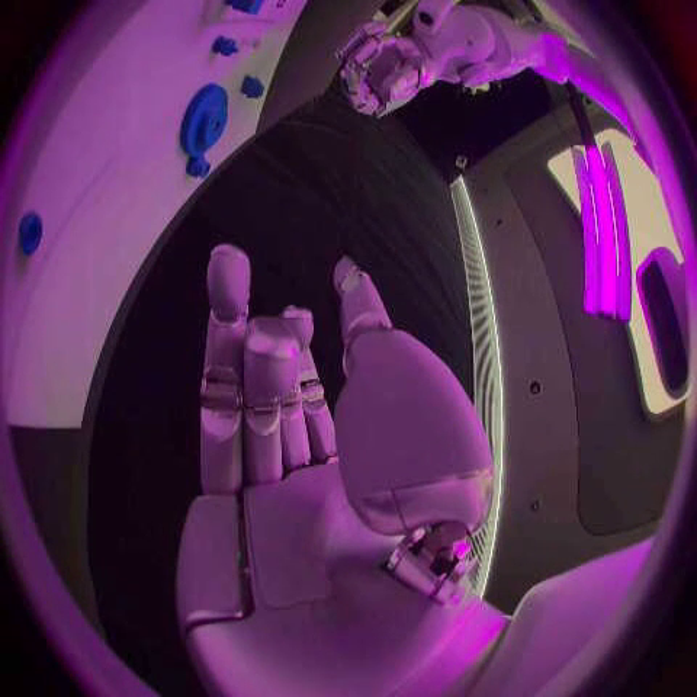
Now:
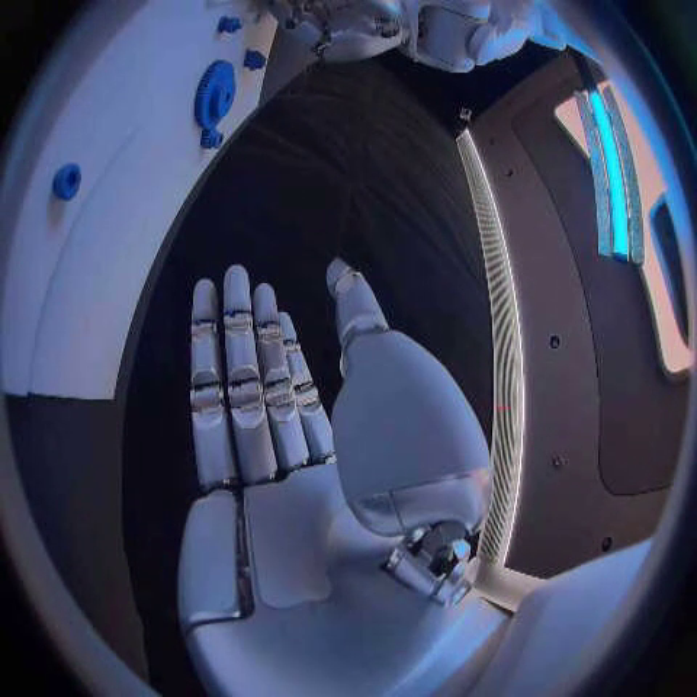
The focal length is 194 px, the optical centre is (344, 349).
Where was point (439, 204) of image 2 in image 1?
[428, 247]
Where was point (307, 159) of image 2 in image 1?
[302, 189]
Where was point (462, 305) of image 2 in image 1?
[445, 350]
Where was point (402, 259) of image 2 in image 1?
[388, 301]
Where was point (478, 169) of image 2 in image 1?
[469, 215]
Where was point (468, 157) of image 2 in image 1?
[459, 203]
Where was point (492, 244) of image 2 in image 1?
[478, 289]
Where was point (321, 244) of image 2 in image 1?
[308, 279]
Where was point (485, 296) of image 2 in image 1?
[468, 341]
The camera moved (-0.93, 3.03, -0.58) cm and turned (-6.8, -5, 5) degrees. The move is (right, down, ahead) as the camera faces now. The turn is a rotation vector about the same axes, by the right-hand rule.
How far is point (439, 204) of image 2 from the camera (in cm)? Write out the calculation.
In image 1: (428, 247)
Lens distortion: too large to triangulate
Estimated depth: about 107.6 cm
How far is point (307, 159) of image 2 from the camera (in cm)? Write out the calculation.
In image 1: (302, 189)
Lens distortion: too large to triangulate
Estimated depth: about 63.5 cm
